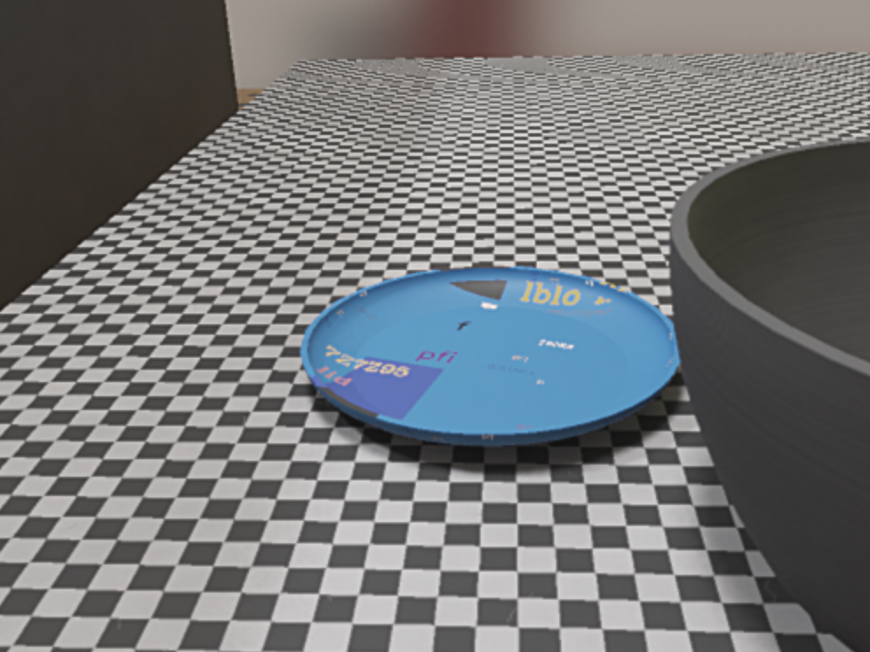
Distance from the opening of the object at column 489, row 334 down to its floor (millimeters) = 13
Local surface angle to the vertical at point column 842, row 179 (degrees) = 6
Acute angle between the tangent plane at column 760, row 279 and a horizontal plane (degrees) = 73
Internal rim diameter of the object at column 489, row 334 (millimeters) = 155
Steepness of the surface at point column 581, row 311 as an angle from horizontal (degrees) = 21
